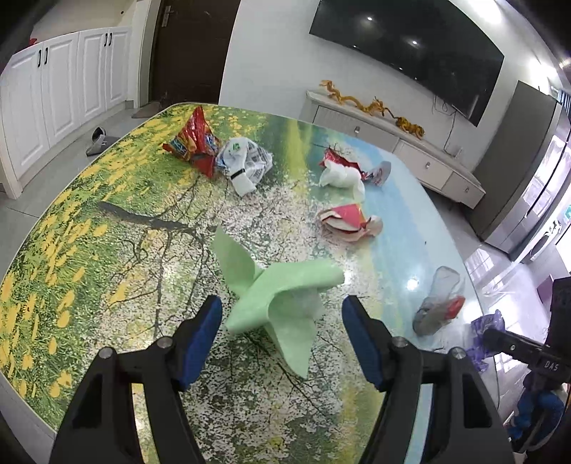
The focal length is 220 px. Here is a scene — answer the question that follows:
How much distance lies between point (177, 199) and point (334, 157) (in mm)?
223

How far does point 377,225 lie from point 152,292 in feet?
0.72

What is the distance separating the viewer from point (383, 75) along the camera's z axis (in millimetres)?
1093

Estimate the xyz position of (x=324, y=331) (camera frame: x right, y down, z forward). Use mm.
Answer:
(32, 67, 152)

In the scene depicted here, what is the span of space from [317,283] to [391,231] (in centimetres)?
17.7

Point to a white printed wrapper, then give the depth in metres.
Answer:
[244,162], 0.222 metres

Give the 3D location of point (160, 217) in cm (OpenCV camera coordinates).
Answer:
(-11.6, -2.2, 18.4)

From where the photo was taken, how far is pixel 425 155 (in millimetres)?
1260

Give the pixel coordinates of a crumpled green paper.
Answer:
[275,300]

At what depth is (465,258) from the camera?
117.6 centimetres

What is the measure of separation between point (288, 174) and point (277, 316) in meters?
0.21

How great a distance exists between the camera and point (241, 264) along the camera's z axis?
14.5 cm

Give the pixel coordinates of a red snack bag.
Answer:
[195,143]

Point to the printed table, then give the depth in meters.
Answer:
(107, 221), 0.163 meters

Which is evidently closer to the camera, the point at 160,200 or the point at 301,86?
the point at 160,200

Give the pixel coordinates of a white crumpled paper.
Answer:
(341,178)

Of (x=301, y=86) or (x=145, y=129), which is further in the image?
(x=301, y=86)

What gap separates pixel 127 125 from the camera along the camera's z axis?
50.26 inches

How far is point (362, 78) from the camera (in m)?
1.14

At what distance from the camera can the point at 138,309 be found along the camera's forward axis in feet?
0.41

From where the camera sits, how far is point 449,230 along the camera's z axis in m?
1.36

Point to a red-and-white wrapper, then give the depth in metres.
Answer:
[348,221], 0.202 metres

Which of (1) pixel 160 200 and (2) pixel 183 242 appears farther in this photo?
(1) pixel 160 200
